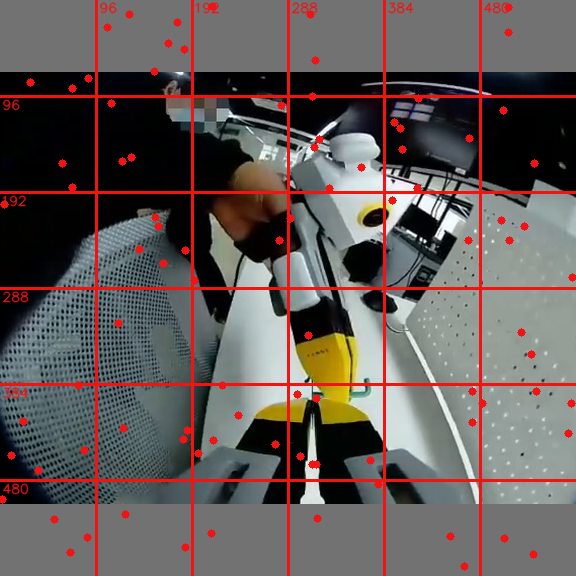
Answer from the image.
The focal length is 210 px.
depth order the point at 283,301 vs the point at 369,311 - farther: point at 369,311
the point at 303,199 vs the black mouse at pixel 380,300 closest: point at 303,199
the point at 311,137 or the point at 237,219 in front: point at 237,219
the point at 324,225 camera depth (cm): 15.1
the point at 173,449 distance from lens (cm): 13.3
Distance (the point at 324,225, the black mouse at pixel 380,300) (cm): 40.4
